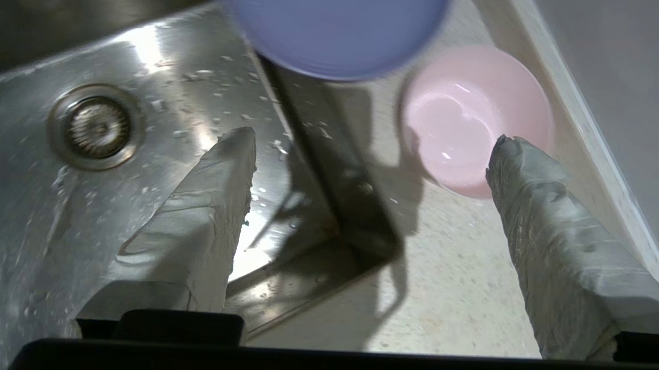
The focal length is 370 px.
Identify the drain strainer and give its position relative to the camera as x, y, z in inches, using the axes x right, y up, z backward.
(-13.3, 2.7, -19.7)
